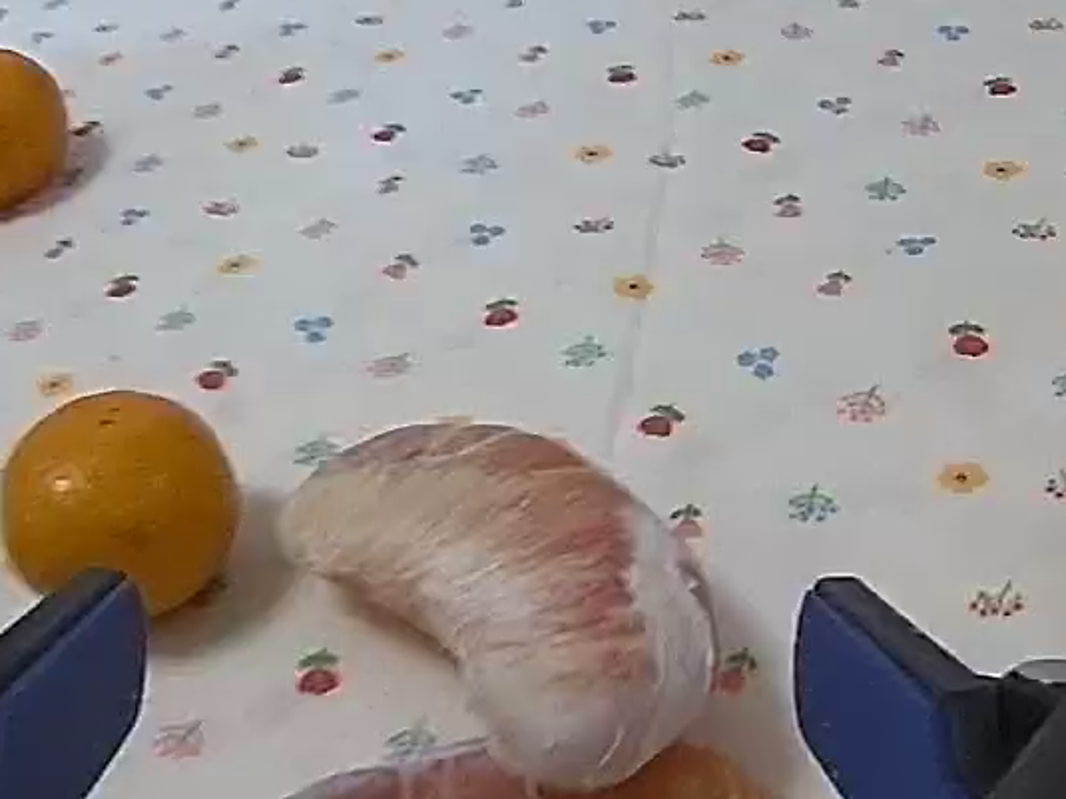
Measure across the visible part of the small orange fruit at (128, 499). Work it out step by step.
Physical size ≈ 3.9 cm
Edges: (2, 472), (237, 522)
Size in the image = √((237 − 2)² + (522 − 472)²) = 240 px
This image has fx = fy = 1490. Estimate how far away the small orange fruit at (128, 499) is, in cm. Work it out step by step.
Distance = focal length × physical size ÷ size in the image = 1490 × 3.9 ÷ 240 = 24.2 cm
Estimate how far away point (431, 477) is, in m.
0.222
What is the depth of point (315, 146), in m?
0.352
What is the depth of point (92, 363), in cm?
29.9
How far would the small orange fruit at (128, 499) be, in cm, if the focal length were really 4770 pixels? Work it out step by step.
Distance = focal length × physical size ÷ size in the image = 4770 × 3.9 ÷ 240 = 77.5 cm
